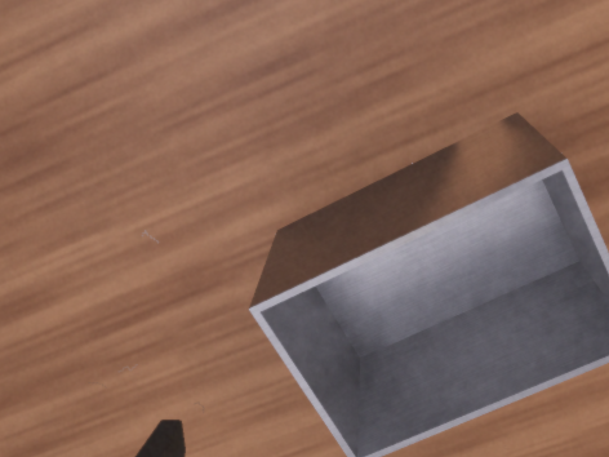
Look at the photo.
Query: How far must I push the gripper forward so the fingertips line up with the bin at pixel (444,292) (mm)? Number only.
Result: 97
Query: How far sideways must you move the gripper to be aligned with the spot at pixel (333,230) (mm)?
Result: left 21
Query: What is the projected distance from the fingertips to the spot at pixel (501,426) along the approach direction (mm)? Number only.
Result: 100
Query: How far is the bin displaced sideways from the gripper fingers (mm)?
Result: right 18
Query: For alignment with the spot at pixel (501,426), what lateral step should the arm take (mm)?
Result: right 44
